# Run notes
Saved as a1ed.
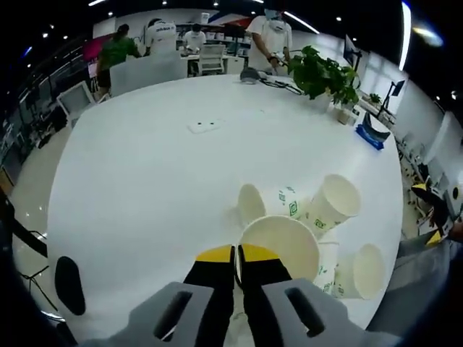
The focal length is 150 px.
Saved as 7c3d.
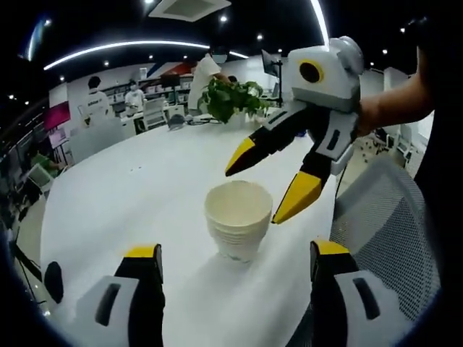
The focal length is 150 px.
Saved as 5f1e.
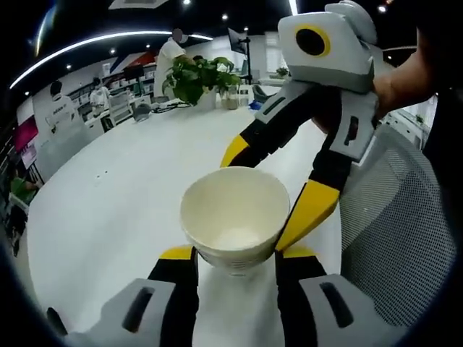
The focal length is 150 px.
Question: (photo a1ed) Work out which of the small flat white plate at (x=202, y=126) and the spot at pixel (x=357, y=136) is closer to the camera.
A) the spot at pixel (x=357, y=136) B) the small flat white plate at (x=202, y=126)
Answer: B) the small flat white plate at (x=202, y=126)

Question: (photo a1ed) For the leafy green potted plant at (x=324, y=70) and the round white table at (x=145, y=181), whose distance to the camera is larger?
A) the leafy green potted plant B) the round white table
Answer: A) the leafy green potted plant

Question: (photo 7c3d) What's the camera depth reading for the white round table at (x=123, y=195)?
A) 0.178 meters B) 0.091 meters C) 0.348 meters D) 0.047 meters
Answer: C) 0.348 meters

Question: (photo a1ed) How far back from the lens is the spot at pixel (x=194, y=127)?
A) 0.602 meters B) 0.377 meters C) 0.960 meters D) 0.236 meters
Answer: B) 0.377 meters

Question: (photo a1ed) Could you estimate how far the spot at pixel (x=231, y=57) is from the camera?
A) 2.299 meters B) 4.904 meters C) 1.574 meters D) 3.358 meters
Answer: A) 2.299 meters

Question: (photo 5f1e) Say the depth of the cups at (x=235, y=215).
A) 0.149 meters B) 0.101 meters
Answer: B) 0.101 meters

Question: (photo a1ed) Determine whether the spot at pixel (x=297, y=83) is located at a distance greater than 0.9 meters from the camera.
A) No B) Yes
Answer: A) No

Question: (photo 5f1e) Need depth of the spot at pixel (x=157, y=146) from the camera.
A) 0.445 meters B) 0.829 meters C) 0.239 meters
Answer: A) 0.445 meters

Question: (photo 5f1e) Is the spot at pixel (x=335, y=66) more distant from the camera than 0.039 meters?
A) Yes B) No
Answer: A) Yes

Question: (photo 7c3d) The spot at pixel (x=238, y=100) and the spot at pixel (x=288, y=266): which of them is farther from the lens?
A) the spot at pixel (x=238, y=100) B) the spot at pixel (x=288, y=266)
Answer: A) the spot at pixel (x=238, y=100)

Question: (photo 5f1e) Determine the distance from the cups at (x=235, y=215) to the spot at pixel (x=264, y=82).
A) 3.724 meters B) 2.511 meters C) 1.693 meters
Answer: A) 3.724 meters

